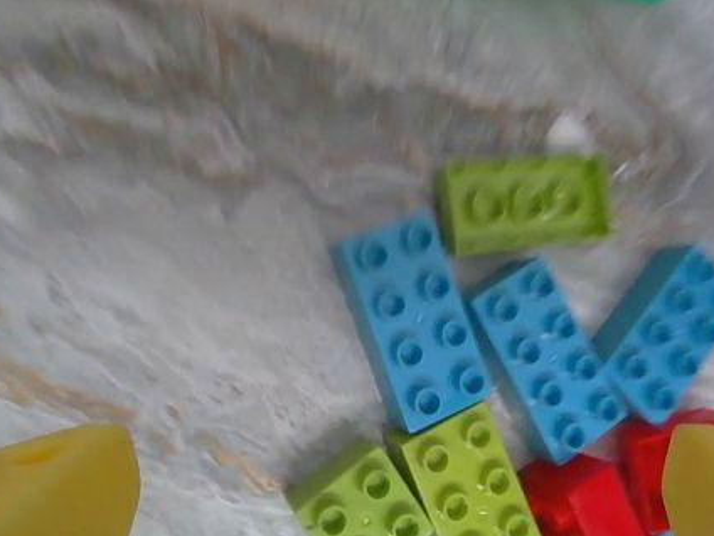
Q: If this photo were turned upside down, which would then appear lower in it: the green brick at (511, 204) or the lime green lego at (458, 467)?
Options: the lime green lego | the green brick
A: the green brick
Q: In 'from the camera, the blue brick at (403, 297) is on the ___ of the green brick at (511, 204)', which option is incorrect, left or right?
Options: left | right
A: right
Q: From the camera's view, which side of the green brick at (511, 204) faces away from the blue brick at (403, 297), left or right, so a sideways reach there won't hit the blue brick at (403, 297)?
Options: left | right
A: right
